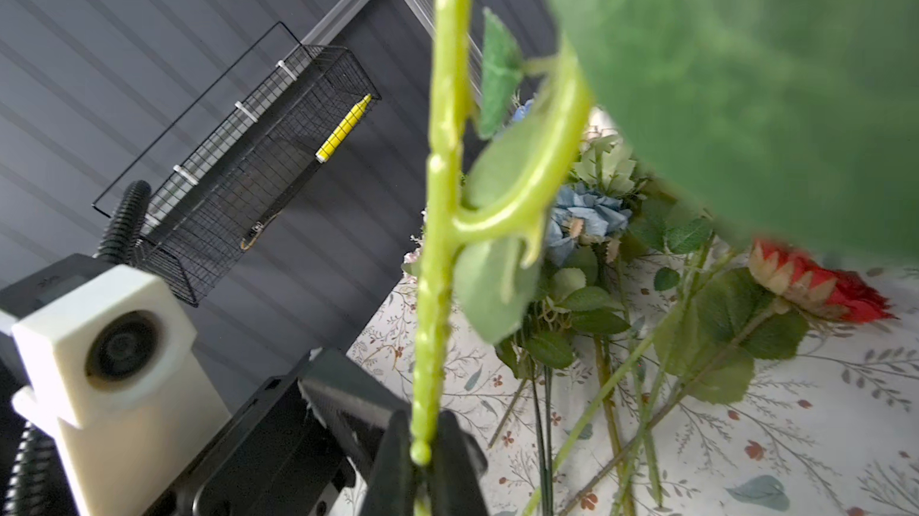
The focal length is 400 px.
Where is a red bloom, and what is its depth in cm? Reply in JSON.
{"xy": [820, 285], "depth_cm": 27.5}
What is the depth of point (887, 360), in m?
0.27
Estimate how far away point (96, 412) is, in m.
0.11
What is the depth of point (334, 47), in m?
0.66
